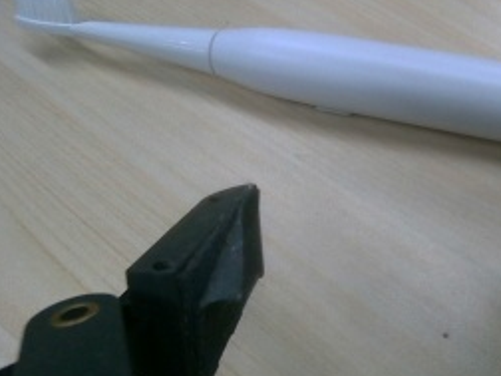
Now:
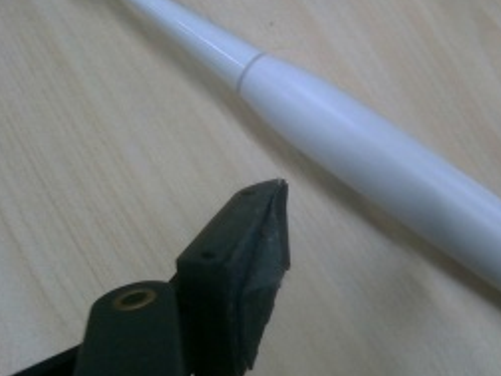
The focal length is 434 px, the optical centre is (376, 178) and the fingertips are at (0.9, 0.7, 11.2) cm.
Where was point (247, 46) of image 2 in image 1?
[203, 30]
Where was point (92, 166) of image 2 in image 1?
[108, 181]
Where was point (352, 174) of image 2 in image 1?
[344, 93]
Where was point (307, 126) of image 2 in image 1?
[283, 70]
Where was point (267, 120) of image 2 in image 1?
[247, 85]
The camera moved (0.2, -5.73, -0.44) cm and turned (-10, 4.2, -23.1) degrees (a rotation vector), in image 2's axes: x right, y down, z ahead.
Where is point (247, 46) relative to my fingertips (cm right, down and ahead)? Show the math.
Match in image 1: (203, 30)
Lens distortion: small
Without the rotation = (203, 30) rotated by (10, -4.2, 23.1) degrees = (246, -137)
Parallax in y = -137 - 46 = -183 px
Pixels from centre = -137 - 178 = -315 px
Depth = (focal length * move down - pixels from centre * move ahead) / parallax = (434 * (-5.73) - (-315) * (-0.44)) / (-183) = (-2486.82 - 138.6) / (-183) = -2625.42 / (-183) = 14.3 cm
Right of the camera = (x - centre x) * depth / focal length = (247 - 376) * 14.3 / 434 = -4.3 cm
Down from the camera = (y - centre y) * depth / focal length = (46 - 178) * 14.3 / 434 = -4.3 cm
From the fingertips = (right, down, depth) - fingertips = (-4.3, -4.3, 14.3) - (0.9, 0.7, 11.2) = (-5.2, -5.0, 3.1) cm
Is that point where the fingertips would close? no
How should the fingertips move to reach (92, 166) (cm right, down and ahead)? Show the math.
Match in image 1: (108, 181)
Lens distortion: small
Without the rotation = (108, 181) rotated by (10, -4.2, 23.1) degrees = (90, -18)
Parallax in y = -18 - 166 = -184 px
Pixels from centre = -18 - 178 = -196 px
Depth = (focal length * move down - pixels from centre * move ahead) / parallax = (434 * (-5.73) - (-196) * (-0.44)) / (-184) = (-2486.82 - 86.24) / (-184) = -2573.06 / (-184) = 14.0 cm
Right of the camera = (x - centre x) * depth / focal length = (92 - 376) * 14.0 / 434 = -9.2 cm
Down from the camera = (y - centre y) * depth / focal length = (166 - 178) * 14.0 / 434 = -0.4 cm
From the fingertips = (right, down, depth) - fingertips = (-9.2, -0.4, 14.0) - (0.9, 0.7, 11.2) = (-10.1, -1.1, 2.8) cm
Is that point where the fingertips would close? no
